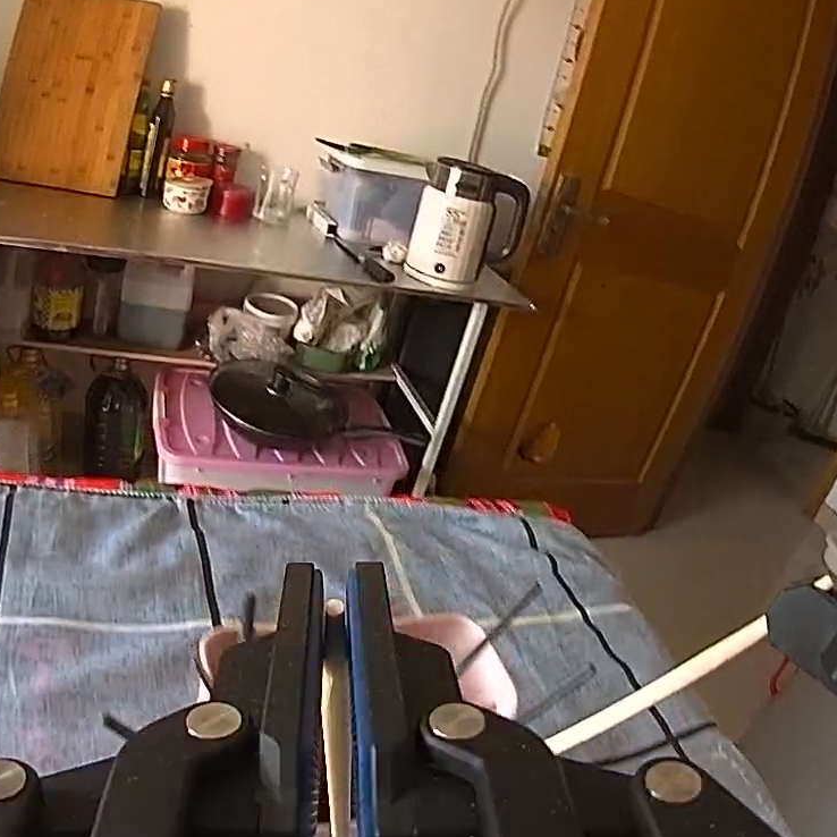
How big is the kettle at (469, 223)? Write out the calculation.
Physical size: about 23.2 cm
Opposite edges: (454, 285), (483, 168)
Size in pixels = sqrt((483 - 454)^2 + (285 - 168)^2) = 121 px
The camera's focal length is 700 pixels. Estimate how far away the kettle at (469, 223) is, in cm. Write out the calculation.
Distance from the camera = focal length * physical size / size in pixels = 700 * 23.2 / 121 = 134.2 cm
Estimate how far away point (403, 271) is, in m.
1.330
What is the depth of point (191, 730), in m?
0.077
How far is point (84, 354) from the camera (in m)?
1.500
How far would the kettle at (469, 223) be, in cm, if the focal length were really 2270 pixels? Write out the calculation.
Distance from the camera = focal length * physical size / size in pixels = 2270 * 23.2 / 121 = 435.2 cm
